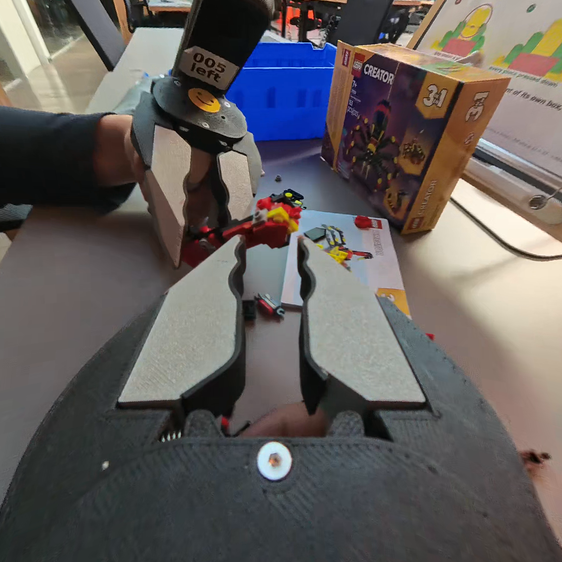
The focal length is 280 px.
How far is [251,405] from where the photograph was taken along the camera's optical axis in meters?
0.181

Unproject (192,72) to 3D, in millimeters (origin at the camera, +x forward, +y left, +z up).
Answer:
(209, 70, 163)

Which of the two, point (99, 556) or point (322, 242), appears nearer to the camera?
point (99, 556)

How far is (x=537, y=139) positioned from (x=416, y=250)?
0.419 feet

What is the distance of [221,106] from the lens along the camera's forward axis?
0.741ft

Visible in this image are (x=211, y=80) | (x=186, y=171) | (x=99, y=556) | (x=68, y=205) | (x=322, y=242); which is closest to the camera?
(x=99, y=556)

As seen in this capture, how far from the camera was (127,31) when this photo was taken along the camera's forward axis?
3413 millimetres

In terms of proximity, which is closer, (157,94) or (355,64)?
(157,94)

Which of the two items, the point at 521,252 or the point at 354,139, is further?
the point at 354,139

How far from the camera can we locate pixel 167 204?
167mm

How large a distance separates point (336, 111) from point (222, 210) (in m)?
0.256

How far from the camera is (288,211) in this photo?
5.60 inches

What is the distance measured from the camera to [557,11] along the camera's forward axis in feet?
0.767

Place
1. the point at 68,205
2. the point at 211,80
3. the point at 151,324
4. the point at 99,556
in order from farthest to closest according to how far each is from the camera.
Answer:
the point at 68,205, the point at 211,80, the point at 151,324, the point at 99,556

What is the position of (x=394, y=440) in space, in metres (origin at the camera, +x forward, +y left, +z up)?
(0.059, -0.022, -0.031)

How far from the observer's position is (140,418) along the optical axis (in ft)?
0.199

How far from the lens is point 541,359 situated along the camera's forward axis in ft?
0.697

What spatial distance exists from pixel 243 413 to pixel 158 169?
0.525 feet

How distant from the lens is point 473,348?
0.216m

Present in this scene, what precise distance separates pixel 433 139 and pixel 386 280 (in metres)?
0.123

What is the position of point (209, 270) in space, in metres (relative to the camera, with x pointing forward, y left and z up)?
(0.106, 0.027, 0.004)

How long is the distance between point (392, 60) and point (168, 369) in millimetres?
314

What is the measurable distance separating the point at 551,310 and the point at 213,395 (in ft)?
0.967
